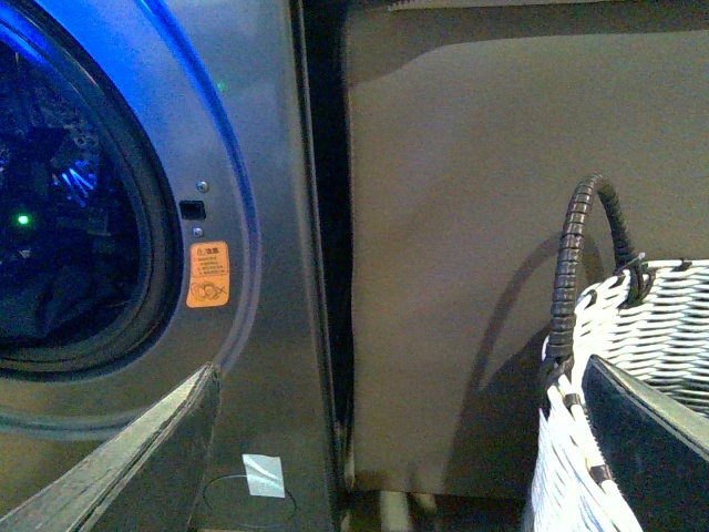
The gap from the gripper tips to the white woven basket at (653, 334) is around 34 centimetres.
In this image, the black handle at (568, 278) sits on the gripper's right.
Measured along the approach axis, the fingertips are short of the black handle at (568, 278) by 11 centimetres.
